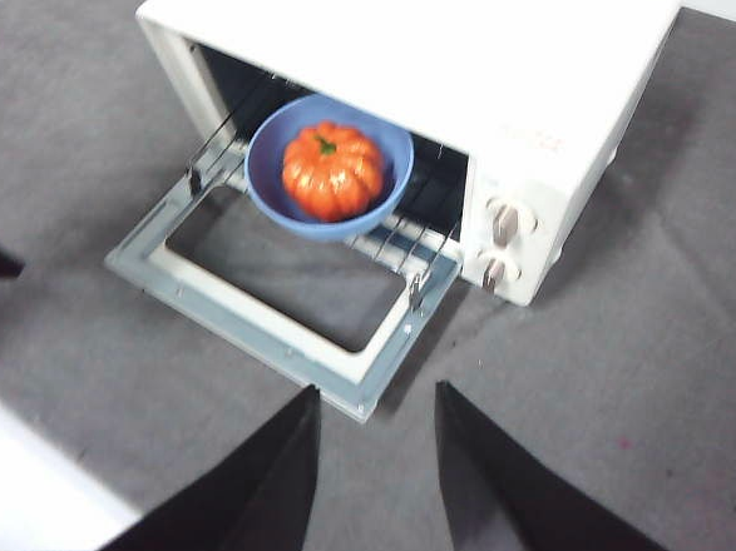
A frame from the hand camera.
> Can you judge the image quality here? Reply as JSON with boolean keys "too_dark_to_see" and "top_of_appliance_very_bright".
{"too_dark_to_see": false, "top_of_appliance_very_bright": true}
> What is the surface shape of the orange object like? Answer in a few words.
Ribbed, with rounded segments
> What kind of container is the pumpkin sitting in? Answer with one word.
Bowl
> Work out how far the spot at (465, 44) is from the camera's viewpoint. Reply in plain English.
The spot at (465, 44) sits about 39.2 cm away.
